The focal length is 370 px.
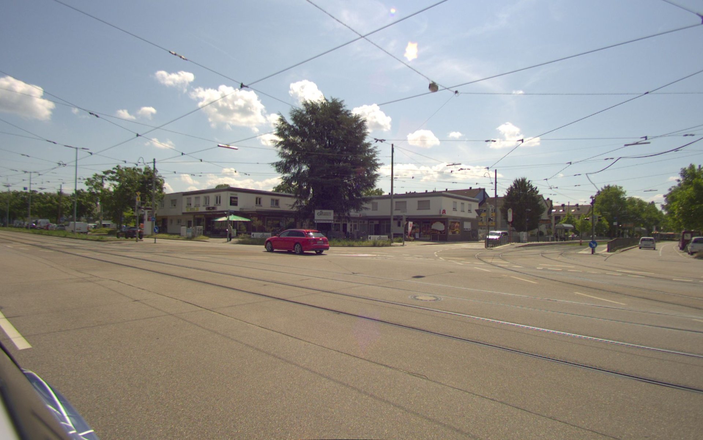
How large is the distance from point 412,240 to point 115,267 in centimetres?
3770

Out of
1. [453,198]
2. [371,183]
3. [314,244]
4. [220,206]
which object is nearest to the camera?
[314,244]

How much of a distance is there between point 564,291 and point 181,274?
37.0 ft

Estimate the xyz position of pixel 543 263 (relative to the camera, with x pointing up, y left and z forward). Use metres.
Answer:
(-2.22, -10.02, 18.57)

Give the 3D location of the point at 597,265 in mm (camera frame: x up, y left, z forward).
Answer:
(-2261, -12459, 18117)

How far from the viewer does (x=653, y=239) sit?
43875mm

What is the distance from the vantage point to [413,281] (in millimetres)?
11117

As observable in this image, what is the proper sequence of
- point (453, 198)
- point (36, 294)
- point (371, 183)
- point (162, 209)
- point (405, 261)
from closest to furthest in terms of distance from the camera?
point (36, 294)
point (405, 261)
point (371, 183)
point (453, 198)
point (162, 209)

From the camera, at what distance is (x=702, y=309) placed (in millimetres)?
7507

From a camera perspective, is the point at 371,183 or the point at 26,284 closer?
the point at 26,284

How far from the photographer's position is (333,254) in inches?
870

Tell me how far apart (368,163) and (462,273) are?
32891 millimetres

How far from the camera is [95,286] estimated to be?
29.8 ft

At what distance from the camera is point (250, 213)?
5183cm

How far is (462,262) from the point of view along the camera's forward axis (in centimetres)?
1830

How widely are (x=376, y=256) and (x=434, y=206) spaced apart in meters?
34.3

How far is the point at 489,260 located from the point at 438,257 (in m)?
2.84

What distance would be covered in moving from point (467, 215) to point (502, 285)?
5227 centimetres

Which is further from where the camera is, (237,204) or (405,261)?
(237,204)

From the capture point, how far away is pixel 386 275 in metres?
12.2

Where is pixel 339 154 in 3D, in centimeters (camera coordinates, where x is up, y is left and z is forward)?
(779, 83, 4587)

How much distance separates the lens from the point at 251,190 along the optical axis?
54882 mm

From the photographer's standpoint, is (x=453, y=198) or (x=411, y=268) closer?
(x=411, y=268)
